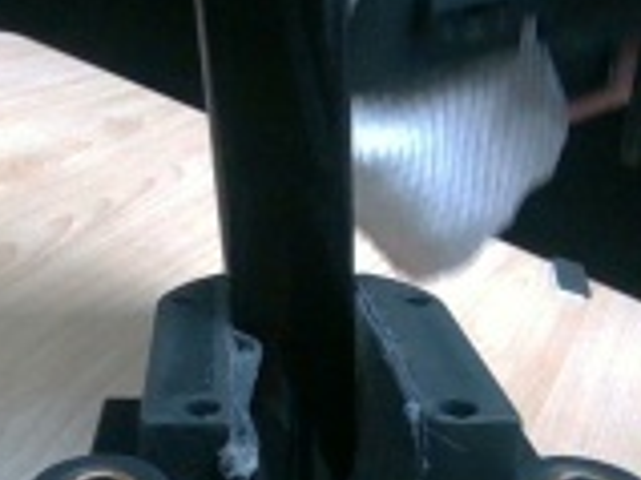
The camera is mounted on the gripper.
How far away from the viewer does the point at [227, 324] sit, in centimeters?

9.3 centimetres

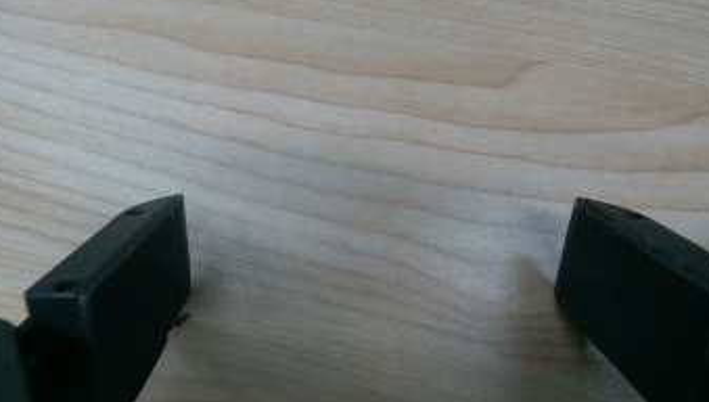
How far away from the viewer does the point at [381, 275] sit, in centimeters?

10.2 centimetres

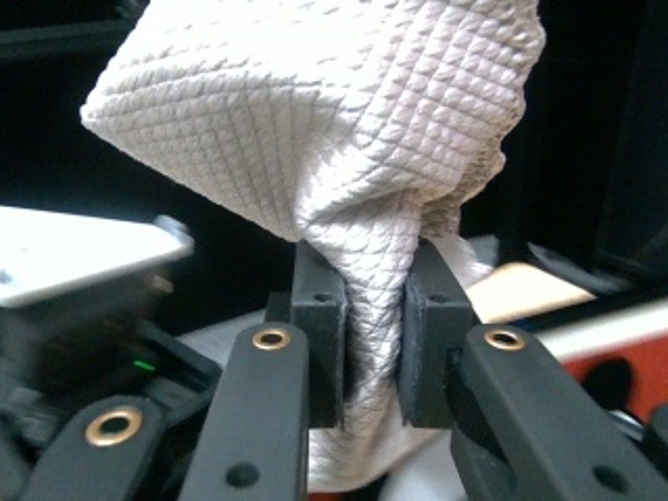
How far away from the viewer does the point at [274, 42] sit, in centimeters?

7.7 centimetres

